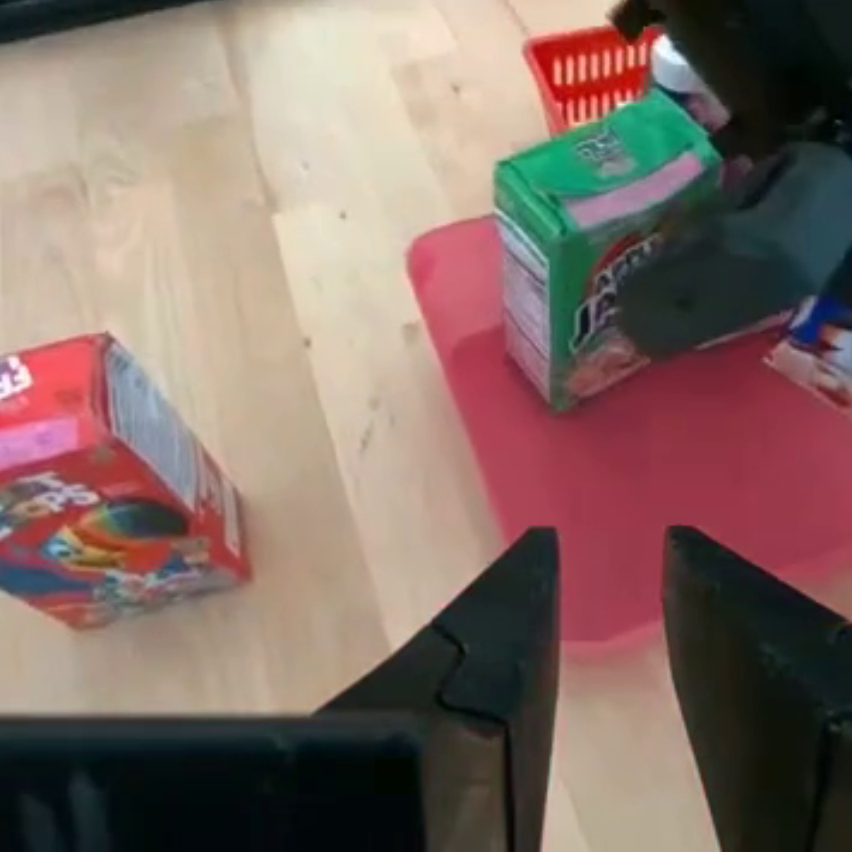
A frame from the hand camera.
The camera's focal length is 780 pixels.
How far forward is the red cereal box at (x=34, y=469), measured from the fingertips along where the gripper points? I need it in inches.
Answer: 4.0
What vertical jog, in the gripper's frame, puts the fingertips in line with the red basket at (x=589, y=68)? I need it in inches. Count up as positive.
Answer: 3.4
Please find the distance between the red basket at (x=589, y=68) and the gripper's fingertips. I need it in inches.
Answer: 14.8
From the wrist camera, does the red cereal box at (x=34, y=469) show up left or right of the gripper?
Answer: left
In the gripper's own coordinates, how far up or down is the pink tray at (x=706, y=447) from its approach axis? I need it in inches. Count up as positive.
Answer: -3.1
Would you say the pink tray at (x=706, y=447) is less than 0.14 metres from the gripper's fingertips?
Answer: no
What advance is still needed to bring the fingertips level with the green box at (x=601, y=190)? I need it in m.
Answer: 0.181
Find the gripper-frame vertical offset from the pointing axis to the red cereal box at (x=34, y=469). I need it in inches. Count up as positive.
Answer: -1.3
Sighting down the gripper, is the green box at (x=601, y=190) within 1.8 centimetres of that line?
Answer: no
